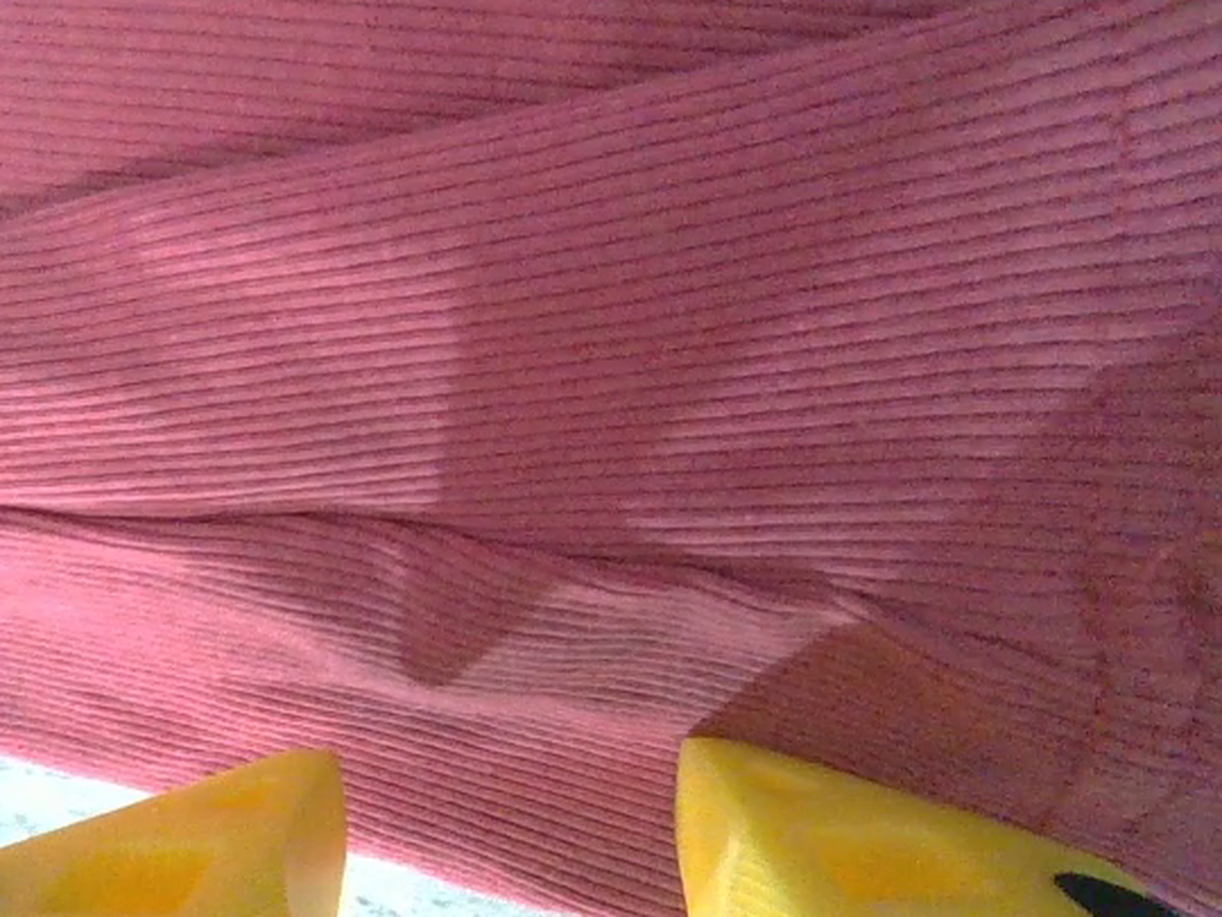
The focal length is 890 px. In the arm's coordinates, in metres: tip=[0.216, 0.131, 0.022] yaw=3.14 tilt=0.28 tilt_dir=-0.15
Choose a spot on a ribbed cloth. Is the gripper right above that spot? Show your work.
Ribbed cloth: pixel (498, 361)
Where the gripper would land: (534, 721)
Gap right in the picture ~ -0.003 m
Gap up in the picture ~ 0.044 m
Picture right, in the arm's axes = (cos(yaw), sin(yaw)) = (cos(3.14), sin(3.14)) = (-1.000, 0.002)
Picture up, in the arm's axes = (-sin(yaw), cos(yaw)) = (-0.002, -1.000)
Move = gap right * picture right + gap up * picture up = -0.003 * (-1.000, 0.002) + 0.044 * (-0.002, -1.000) = (0.003, -0.044) m
Target = tip + move = (0.216, 0.131) + (0.003, -0.044) = (0.219, 0.087) m
Length of the move = sqrt(0.003**2 + (-0.044)**2) = 0.044 m
Lined up (within 0.02 m)? 0.044 >= 0.02, so no
